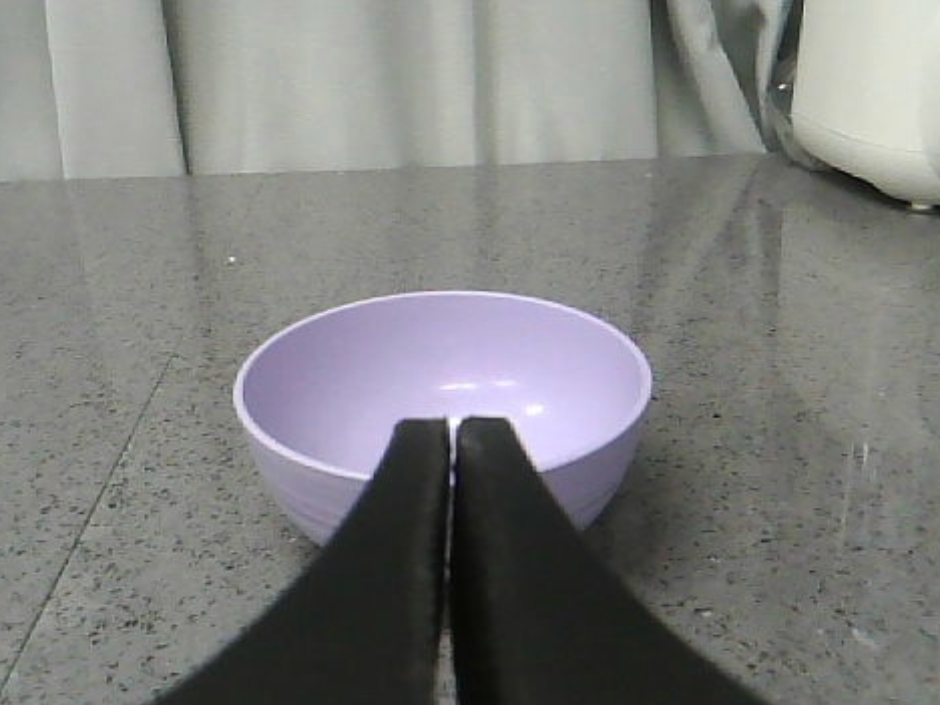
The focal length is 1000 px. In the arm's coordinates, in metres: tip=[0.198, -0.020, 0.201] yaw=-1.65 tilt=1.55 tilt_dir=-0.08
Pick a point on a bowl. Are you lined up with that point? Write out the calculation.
Bowl: pixel (440, 396)
Spot straight below the gripper: below the picture
Error right in the picture ≈ 0.000 m
Error up in the picture ≈ 0.230 m
Picture right, in the arm's axes = (cos(yaw), sin(yaw)) = (cos(-1.65), sin(-1.65)) = (-0.079, -0.997)
Picture up, in the arm's axes = (-sin(yaw), cos(yaw)) = (0.997, -0.079)
Move = error right · picture right + error up · picture up = 0.000 · (-0.079, -0.997) + 0.230 · (0.997, -0.079) = (0.229, -0.018) m
Goal = tip + move = (0.198, -0.020) + (0.229, -0.018) = (0.427, -0.038) m
Distance to move = √(0.229² + (-0.018)²) = 0.230 m
Lined up (within 0.02 m)? 0.230 ≥ 0.02, so no
